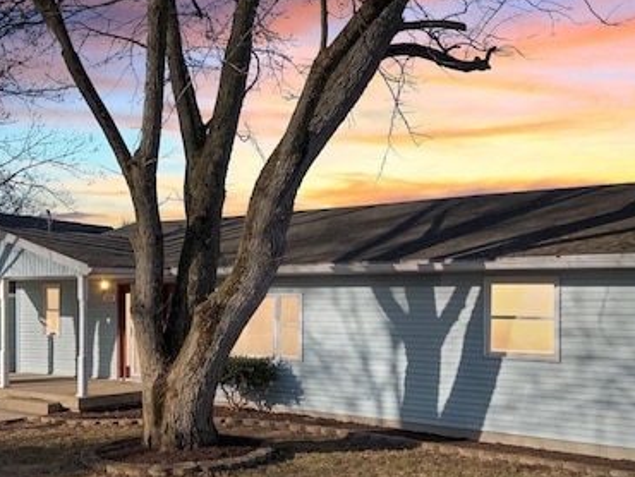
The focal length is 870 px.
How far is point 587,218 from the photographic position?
13.9m

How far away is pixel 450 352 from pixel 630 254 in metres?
3.32

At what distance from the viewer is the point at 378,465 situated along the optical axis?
11499mm

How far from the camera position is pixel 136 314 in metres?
11.9

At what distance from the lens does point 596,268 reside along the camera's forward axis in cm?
1198

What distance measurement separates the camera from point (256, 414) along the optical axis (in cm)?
1533

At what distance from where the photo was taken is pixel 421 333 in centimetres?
1399

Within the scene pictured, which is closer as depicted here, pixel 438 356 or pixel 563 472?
pixel 563 472

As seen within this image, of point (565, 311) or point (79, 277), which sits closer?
point (565, 311)

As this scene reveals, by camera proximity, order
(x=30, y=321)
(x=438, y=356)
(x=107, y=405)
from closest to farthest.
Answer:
(x=438, y=356) < (x=107, y=405) < (x=30, y=321)

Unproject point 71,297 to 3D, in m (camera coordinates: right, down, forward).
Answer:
(-5.77, 1.39, 20.25)

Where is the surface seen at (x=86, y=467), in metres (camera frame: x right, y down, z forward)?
(-3.05, 3.02, 11.29)

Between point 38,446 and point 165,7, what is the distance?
22.0ft

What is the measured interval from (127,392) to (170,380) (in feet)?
18.5

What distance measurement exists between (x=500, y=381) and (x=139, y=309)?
17.8 feet

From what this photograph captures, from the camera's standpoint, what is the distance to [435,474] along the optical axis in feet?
36.1

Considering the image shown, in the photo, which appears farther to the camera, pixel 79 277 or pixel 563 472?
pixel 79 277

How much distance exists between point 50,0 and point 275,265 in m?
5.23

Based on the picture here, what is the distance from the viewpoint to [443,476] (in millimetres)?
10896

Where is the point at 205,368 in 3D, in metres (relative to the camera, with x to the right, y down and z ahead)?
(-1.48, 1.71, 11.40)

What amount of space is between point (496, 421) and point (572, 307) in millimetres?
2047

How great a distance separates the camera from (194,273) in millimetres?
12161

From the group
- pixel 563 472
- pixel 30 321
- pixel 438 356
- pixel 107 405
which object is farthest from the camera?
pixel 30 321
